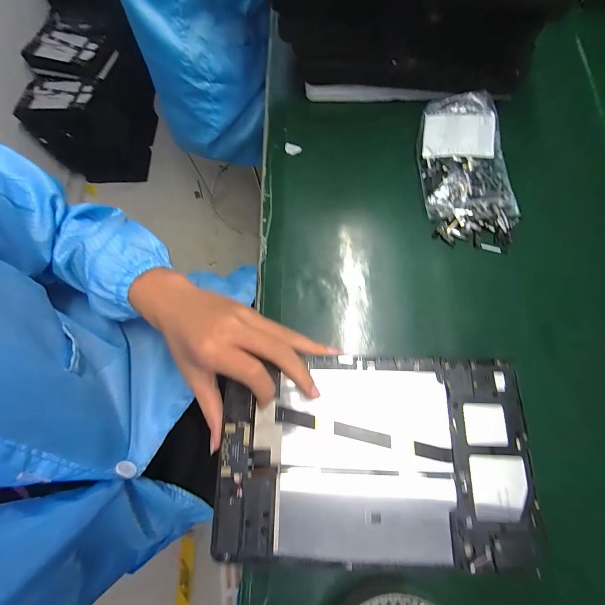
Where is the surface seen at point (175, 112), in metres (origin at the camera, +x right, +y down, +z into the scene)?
(-0.290, -0.435, 0.672)

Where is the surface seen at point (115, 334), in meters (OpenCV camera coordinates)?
(-0.222, 0.037, 0.348)

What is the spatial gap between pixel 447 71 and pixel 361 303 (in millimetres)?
265

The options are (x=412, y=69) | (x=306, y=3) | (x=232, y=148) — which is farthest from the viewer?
(x=232, y=148)

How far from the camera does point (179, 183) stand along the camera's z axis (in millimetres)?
1214

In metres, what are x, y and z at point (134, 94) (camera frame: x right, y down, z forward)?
(-0.658, -0.812, 1.146)

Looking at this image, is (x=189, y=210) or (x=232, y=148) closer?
(x=232, y=148)

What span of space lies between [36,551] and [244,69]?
70.8 cm

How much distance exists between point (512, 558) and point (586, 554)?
21.6cm

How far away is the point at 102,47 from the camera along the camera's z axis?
95.7 cm

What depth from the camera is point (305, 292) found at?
30.0cm

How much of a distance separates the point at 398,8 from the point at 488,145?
0.506 ft

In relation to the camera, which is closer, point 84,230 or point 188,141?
point 84,230

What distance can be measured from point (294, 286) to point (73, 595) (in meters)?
0.351

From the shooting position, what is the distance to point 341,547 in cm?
21.3

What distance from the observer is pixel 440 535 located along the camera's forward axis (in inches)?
8.46

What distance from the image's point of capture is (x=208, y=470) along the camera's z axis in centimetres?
43.1

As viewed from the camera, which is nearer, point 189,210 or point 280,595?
point 280,595

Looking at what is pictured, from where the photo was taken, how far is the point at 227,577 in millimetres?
818

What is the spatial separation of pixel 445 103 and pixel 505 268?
26.7 centimetres

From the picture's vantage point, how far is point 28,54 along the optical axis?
0.976 m

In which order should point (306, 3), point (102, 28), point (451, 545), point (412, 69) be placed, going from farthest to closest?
point (102, 28), point (412, 69), point (306, 3), point (451, 545)

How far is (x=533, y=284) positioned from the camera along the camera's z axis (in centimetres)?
44.3
